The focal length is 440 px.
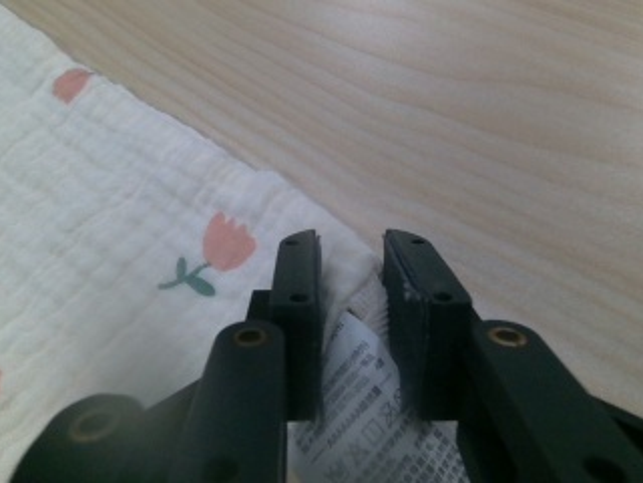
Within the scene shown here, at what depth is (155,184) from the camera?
0.454 ft

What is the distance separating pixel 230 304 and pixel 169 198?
0.042 meters

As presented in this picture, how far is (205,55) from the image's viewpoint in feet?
0.532

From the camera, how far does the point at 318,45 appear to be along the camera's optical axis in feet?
0.515

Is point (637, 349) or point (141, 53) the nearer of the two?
point (637, 349)

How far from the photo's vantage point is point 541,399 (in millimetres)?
55

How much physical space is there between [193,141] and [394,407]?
0.345ft

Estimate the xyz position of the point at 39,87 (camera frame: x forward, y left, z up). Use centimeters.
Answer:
(16.6, 11.0, 6.0)

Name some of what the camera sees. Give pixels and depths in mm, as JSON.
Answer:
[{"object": "printed care label", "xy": [352, 387], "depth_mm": 85}]

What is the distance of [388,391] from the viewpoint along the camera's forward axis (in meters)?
0.084

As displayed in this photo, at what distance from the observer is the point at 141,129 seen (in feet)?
0.490

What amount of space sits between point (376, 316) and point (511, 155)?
0.068 m

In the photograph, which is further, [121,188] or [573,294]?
[121,188]

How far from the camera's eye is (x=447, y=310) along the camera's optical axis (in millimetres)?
71

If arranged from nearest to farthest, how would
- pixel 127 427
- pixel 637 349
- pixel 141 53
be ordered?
pixel 127 427
pixel 637 349
pixel 141 53

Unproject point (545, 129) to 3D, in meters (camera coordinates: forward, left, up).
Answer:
(0.129, -0.066, 0.033)

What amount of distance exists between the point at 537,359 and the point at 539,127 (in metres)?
0.090

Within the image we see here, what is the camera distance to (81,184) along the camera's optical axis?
0.142 metres
